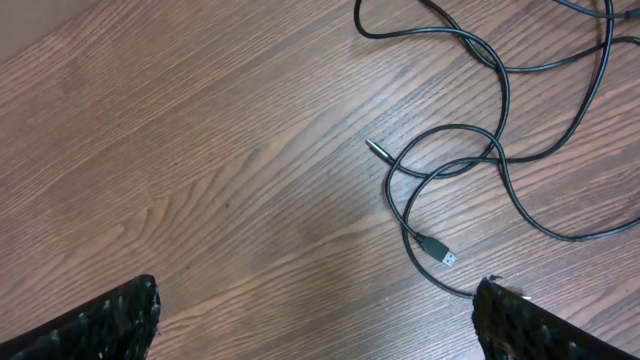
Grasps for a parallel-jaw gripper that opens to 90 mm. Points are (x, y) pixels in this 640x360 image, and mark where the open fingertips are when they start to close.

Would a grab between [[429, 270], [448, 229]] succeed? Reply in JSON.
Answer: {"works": true}

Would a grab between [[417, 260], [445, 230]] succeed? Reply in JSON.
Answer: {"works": true}

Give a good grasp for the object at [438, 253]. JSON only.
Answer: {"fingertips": [[424, 264], [447, 232]]}

